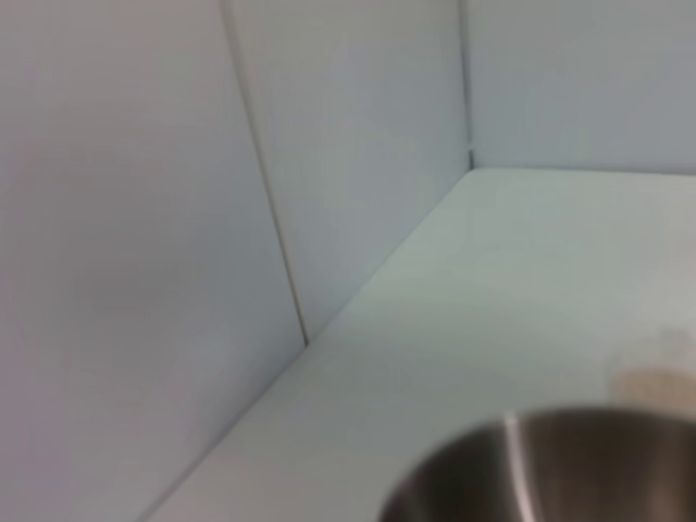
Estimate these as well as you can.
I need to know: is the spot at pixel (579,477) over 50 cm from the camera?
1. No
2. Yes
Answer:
1
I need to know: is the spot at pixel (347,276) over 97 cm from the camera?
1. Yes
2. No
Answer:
2
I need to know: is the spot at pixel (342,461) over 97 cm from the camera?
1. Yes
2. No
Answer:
2
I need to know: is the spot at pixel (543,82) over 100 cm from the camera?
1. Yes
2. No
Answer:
2
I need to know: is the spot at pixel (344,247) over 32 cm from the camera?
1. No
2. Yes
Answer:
2
